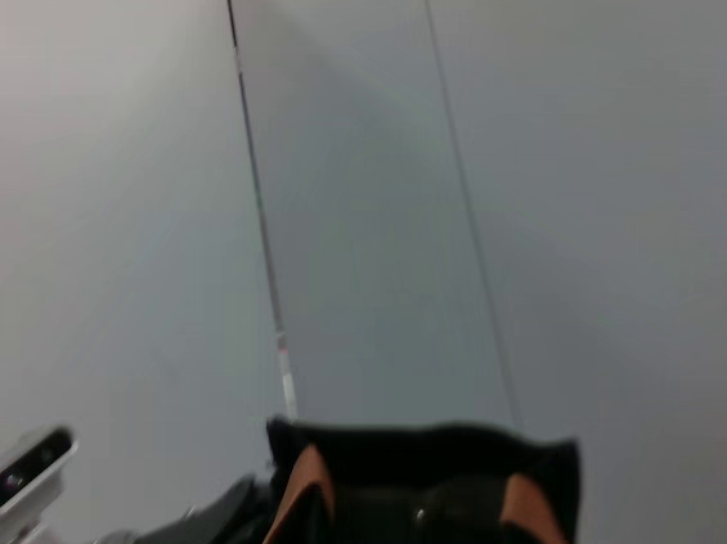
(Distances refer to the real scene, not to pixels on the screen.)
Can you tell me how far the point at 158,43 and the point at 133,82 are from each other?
0.087 metres

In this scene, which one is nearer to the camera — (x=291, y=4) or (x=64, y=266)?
(x=64, y=266)

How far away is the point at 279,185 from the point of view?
115.7cm

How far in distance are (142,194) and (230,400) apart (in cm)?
31.1

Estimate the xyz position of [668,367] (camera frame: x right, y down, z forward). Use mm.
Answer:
(263, 82, 679)

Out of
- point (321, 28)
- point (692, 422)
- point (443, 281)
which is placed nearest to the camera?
point (692, 422)

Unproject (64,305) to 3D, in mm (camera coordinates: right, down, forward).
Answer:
(-374, 42, 979)

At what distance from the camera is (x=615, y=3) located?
0.745 m

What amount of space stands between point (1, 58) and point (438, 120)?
0.577m

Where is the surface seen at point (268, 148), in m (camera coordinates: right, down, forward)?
(-0.145, -0.188, 1.183)

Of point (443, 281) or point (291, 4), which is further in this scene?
point (291, 4)

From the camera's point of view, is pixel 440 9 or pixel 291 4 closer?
pixel 440 9

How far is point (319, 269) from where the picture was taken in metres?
1.074

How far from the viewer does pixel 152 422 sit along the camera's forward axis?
1002 millimetres

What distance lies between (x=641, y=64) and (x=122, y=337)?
2.269 ft

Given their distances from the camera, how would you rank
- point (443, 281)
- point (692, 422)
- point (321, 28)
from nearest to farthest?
point (692, 422) < point (443, 281) < point (321, 28)

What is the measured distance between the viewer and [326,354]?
105.3 cm

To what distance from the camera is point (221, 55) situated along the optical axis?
122.9 cm

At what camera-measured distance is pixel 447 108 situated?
2.968ft

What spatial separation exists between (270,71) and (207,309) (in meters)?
0.378

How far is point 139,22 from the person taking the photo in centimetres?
115.9

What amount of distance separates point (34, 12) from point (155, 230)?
336 millimetres

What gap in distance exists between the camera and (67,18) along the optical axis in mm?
1093
